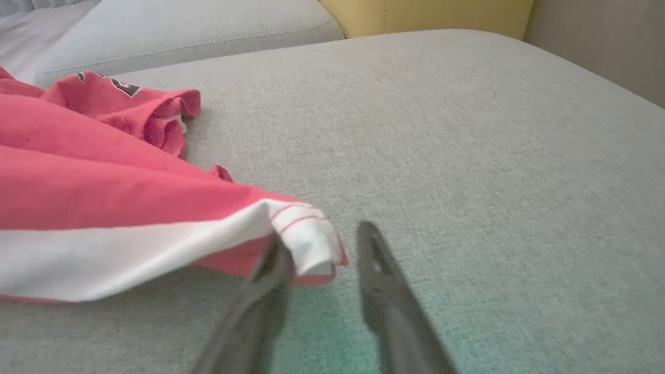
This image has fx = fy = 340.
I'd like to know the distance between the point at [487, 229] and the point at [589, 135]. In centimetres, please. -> roughly 12.5 centimetres
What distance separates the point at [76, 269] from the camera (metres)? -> 0.118 metres or so.
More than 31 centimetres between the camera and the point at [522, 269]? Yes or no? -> no
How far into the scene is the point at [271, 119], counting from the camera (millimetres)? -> Maybe 250 millimetres.
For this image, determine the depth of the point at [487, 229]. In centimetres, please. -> Maybe 17.1 centimetres.
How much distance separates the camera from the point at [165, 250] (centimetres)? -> I'd estimate 11.4 centimetres.
